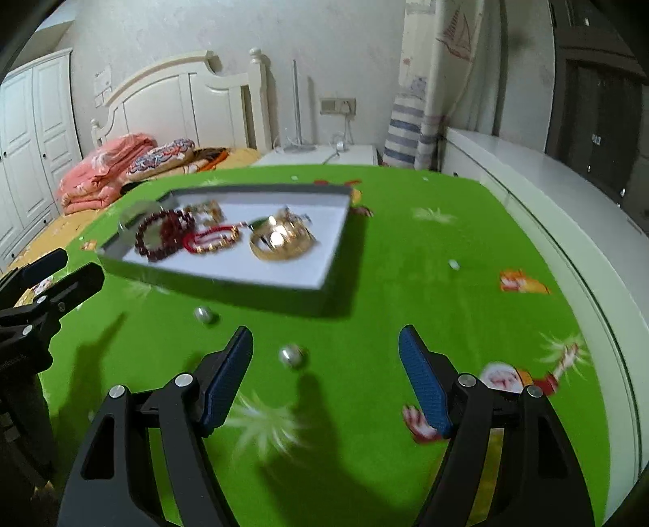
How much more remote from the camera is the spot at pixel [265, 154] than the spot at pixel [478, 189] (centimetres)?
~80.7 centimetres
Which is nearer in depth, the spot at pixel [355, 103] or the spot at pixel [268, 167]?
the spot at pixel [268, 167]
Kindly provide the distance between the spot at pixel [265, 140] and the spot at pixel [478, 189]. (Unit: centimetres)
~109.6 centimetres
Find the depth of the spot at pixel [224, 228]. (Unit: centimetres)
~27.2 centimetres
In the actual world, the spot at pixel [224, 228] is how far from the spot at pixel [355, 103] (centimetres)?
~107.3 centimetres
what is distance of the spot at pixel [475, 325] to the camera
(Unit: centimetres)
~16.3 centimetres
